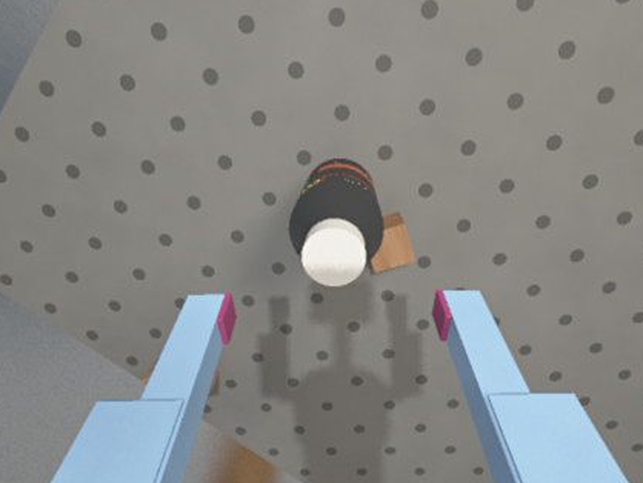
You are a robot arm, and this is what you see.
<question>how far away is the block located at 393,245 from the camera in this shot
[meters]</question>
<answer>0.262 m</answer>
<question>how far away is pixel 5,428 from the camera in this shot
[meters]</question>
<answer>1.483 m</answer>
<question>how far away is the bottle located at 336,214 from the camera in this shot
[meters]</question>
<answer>0.182 m</answer>
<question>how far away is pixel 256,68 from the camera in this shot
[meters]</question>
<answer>0.253 m</answer>
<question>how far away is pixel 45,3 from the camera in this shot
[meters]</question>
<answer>0.902 m</answer>
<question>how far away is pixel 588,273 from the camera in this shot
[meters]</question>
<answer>0.292 m</answer>
